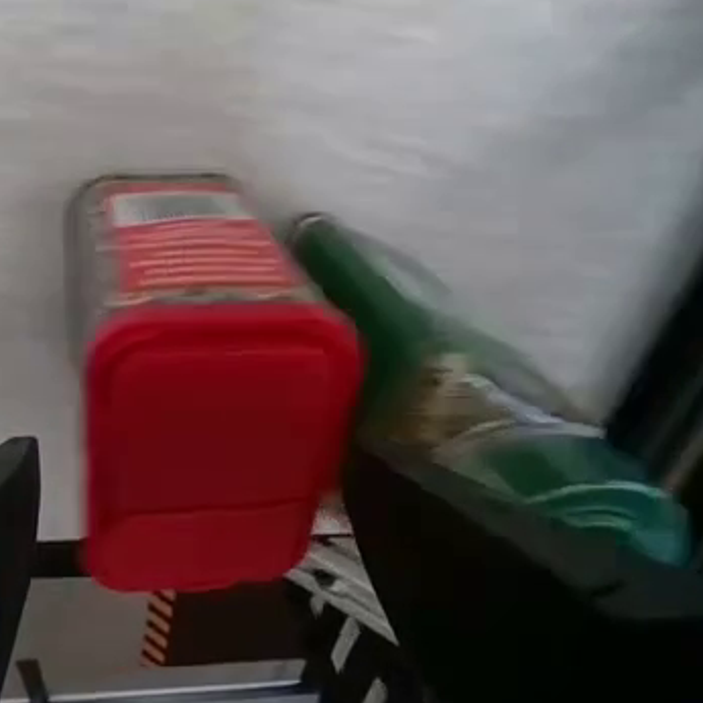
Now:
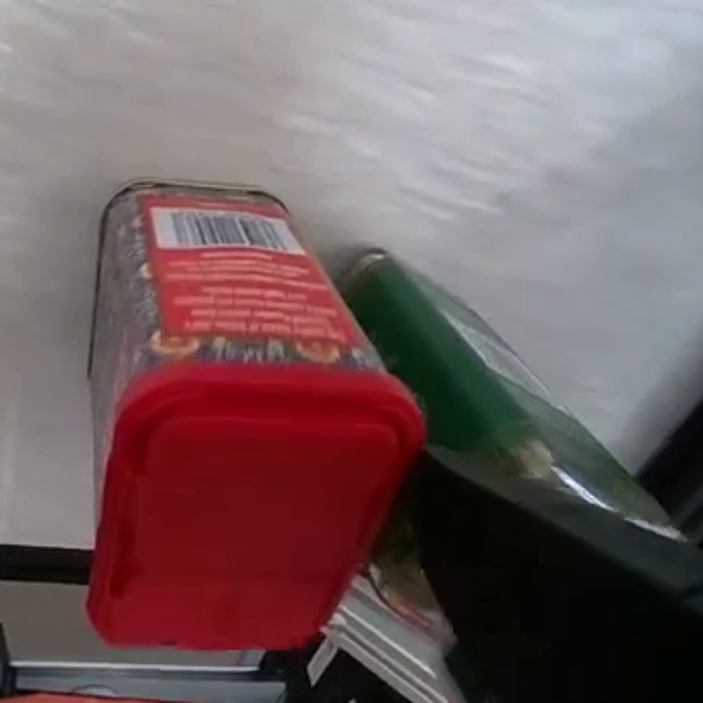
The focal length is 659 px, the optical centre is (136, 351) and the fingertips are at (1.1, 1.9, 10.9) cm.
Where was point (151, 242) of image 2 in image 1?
[112, 223]
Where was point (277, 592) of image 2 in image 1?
[252, 521]
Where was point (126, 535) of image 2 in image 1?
[104, 476]
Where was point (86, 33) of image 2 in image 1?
[34, 49]
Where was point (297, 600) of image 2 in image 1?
[272, 527]
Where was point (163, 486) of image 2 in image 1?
[131, 423]
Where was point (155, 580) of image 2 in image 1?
[138, 520]
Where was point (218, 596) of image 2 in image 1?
[197, 529]
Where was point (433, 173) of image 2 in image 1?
[366, 144]
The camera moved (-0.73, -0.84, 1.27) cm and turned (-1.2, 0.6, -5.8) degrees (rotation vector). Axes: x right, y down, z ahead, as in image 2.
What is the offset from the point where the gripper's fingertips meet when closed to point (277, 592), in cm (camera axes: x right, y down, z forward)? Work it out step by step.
Same point in image 1: (252, 521)
Lens distortion: small
Without the rotation = (252, 521) rotated by (1.2, -0.6, 5.8) degrees = (227, 517)
Parallax in y = 517 - 592 = -75 px
Pixels from centre = 517 - 351 = 166 px
Depth = (focal length * move down - pixels from centre * move ahead) / parallax = (659 * (-0.84) - 166 * 1.27) / (-75) = (-553.56 - 210.82) / (-75) = -764.38 / (-75) = 10.2 cm
Right of the camera = (x - centre x) * depth / focal length = (277 - 136) * 10.2 / 659 = 2.2 cm
Down from the camera = (y - centre y) * depth / focal length = (592 - 351) * 10.2 / 659 = 3.7 cm
From the fingertips = (right, down, depth) - fingertips = (2.2, 3.7, 10.2) - (1.1, 1.9, 10.9) = (1.1, 1.8, -0.7) cm
Between the fingers? maybe
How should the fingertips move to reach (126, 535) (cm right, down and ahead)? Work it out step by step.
Same point in image 1: (104, 476)
Lens distortion: small
Without the rotation = (104, 476) rotated by (1.2, -0.6, 5.8) degrees = (85, 458)
Parallax in y = 458 - 535 = -77 px
Pixels from centre = 458 - 351 = 107 px
Depth = (focal length * move down - pixels from centre * move ahead) / parallax = (659 * (-0.84) - 107 * 1.27) / (-77) = (-553.56 - 135.89) / (-77) = -689.45 / (-77) = 9.0 cm
Right of the camera = (x - centre x) * depth / focal length = (126 - 136) * 9.0 / 659 = -0.1 cm
Down from the camera = (y - centre y) * depth / focal length = (535 - 351) * 9.0 / 659 = 2.5 cm
From the fingertips = (right, down, depth) - fingertips = (-0.1, 2.5, 9.0) - (1.1, 1.9, 10.9) = (-1.2, 0.6, -1.9) cm
Between the fingers? yes
